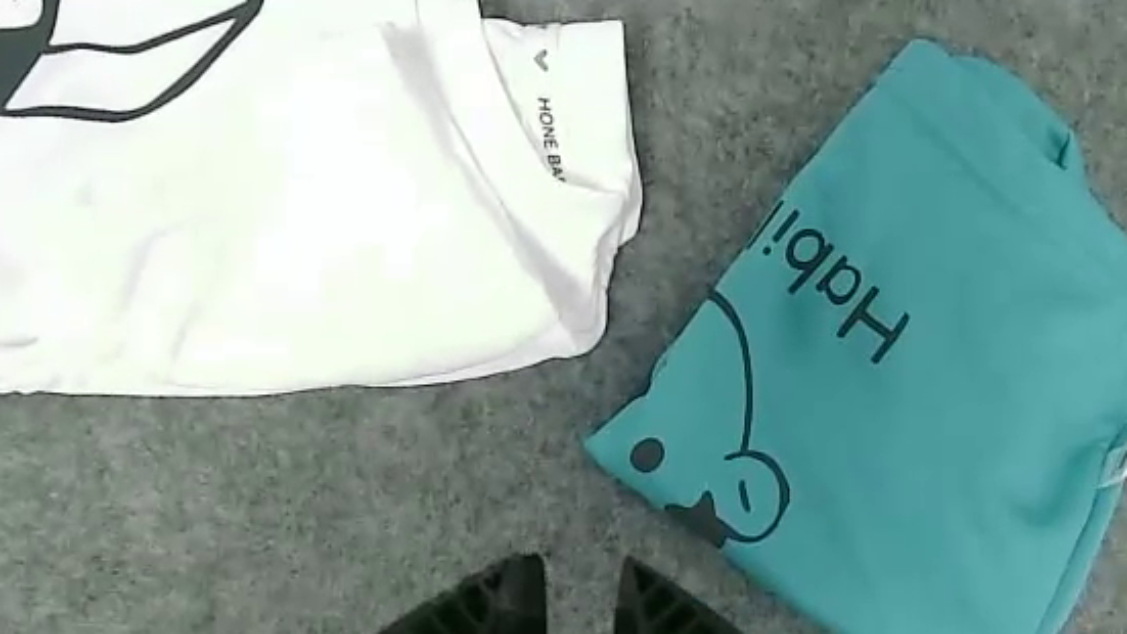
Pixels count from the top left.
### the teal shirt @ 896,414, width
approx. 139 millimetres

